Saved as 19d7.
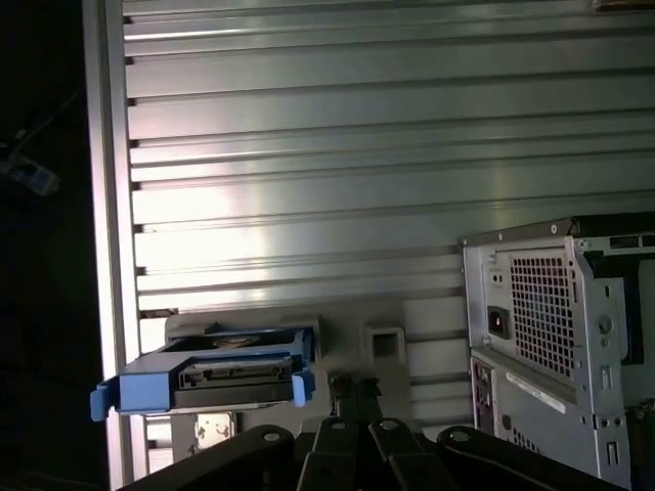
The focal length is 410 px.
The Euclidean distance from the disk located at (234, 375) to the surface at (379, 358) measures 6.6 inches.
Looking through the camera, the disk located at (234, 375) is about 8.7 inches away.
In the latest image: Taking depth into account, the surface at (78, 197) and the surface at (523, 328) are 49.8 inches apart.
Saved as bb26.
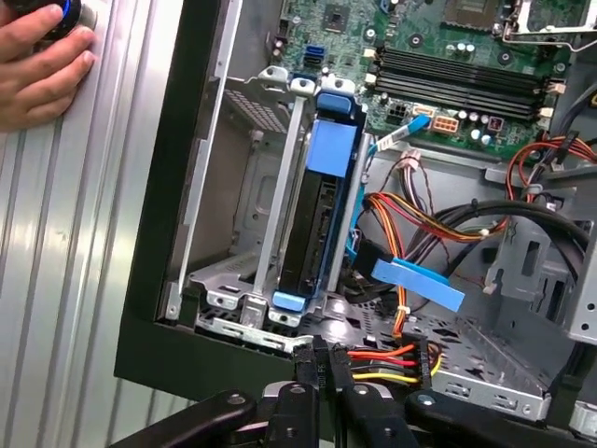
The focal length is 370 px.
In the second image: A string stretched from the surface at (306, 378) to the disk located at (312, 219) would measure 3.5 inches.
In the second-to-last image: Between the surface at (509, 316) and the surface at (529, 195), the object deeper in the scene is the surface at (529, 195).
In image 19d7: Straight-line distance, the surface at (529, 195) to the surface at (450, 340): 6.1 inches.
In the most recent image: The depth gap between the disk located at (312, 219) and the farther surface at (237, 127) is 3.8 inches.
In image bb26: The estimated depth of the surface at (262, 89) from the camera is 8.1 inches.
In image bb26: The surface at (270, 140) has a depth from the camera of 13.6 inches.
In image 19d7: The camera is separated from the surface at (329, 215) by 14.9 inches.
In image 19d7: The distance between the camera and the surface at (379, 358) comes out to 13.9 inches.
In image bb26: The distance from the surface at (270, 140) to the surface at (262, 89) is 5.5 inches.
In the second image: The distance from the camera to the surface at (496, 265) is 10.9 inches.
